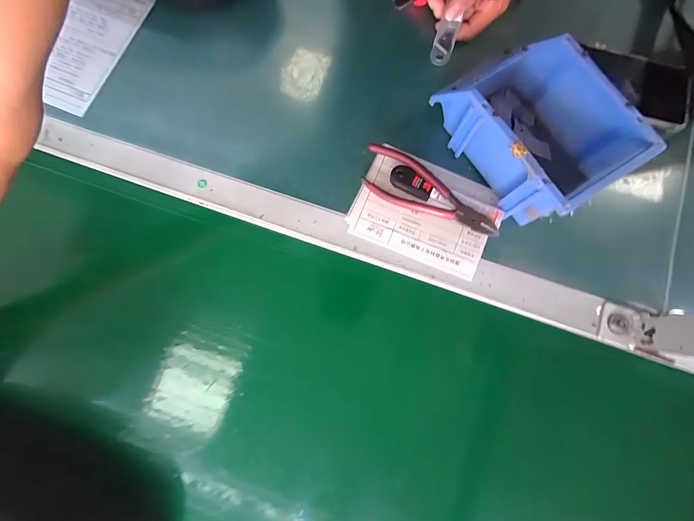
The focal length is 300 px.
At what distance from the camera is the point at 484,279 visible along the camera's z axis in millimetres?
329

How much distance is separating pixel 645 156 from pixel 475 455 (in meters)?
0.571

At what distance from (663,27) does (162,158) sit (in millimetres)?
644

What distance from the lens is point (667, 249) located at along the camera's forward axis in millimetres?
337

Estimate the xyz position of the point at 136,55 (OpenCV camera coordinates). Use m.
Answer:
(-0.278, -0.271, 0.401)

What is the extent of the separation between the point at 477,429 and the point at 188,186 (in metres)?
0.668

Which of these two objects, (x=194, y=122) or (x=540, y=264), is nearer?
(x=540, y=264)

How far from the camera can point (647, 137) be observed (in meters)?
0.274

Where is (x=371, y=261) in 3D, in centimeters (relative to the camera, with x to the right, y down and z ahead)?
(2.7, 0.1, 33.2)

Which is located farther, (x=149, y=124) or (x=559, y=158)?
(x=149, y=124)

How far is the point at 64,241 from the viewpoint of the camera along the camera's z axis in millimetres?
382

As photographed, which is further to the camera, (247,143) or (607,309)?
(247,143)

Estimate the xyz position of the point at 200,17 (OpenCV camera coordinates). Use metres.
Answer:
(-0.208, -0.346, 0.431)

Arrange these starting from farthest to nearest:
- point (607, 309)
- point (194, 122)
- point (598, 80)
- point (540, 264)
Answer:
point (194, 122)
point (540, 264)
point (607, 309)
point (598, 80)

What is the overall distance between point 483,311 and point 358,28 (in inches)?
22.96

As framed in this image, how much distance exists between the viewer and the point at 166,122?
44.7 cm

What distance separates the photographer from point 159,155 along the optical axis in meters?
0.350

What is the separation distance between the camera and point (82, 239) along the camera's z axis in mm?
397

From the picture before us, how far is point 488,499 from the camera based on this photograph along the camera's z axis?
0.548 meters

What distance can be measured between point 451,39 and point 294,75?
0.625ft

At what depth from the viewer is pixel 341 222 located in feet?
1.108

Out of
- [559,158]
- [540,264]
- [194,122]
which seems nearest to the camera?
[559,158]

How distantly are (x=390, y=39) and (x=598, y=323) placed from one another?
417 millimetres
